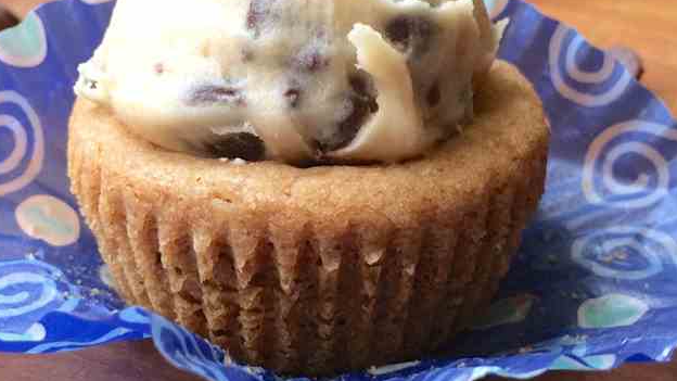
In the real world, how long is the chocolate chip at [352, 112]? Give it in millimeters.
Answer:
About 11 millimeters, I think.
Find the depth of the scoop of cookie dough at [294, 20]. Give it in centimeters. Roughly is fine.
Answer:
The depth is 21 centimeters.
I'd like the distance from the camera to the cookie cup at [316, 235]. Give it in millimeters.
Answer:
The camera is 205 millimeters from the cookie cup at [316, 235].
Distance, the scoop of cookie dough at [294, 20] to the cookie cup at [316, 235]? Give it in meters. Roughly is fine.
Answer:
approx 0.03 meters
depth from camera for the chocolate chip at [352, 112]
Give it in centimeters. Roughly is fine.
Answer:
Depth: 21 centimeters.
